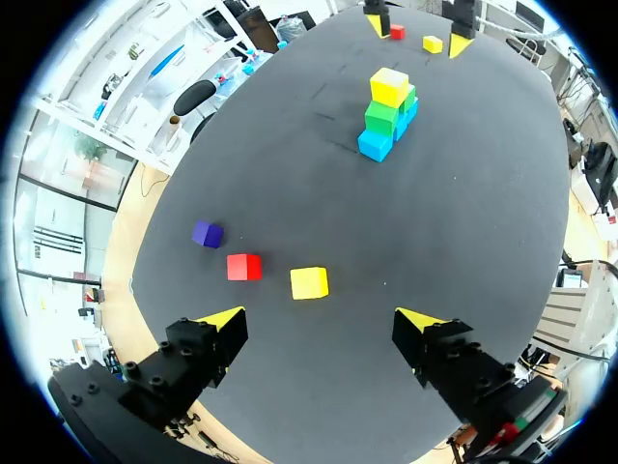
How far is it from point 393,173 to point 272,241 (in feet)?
0.546

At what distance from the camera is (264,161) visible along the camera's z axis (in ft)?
0.892

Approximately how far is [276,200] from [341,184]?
8.4cm

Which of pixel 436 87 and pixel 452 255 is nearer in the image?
pixel 452 255

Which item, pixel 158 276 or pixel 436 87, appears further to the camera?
pixel 158 276

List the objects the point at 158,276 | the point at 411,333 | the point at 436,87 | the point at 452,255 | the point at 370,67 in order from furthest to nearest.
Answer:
1. the point at 158,276
2. the point at 370,67
3. the point at 436,87
4. the point at 452,255
5. the point at 411,333

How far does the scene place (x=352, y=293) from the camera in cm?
20.9

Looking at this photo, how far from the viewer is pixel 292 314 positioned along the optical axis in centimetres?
22.3

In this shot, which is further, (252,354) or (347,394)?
(252,354)

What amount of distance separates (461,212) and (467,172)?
0.184 ft

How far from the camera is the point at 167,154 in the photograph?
41.27 inches

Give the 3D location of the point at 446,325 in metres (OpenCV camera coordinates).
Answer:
(0.055, 0.039, 0.069)

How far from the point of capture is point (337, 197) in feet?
0.763

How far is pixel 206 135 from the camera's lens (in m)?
0.329

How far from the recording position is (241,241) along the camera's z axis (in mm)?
258

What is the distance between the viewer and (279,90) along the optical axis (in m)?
0.299

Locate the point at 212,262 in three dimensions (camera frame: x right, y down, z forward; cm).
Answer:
(-15.4, 3.8, 26.7)

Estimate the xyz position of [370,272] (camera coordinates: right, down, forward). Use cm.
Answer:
(5.5, 3.8, 20.8)

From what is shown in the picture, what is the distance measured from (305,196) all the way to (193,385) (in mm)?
224

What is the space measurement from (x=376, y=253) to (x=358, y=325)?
0.261 ft

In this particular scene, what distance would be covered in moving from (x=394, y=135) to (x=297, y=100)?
0.176 metres

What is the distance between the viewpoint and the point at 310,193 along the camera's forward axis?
0.243m

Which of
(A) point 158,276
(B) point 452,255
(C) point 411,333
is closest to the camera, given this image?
(C) point 411,333
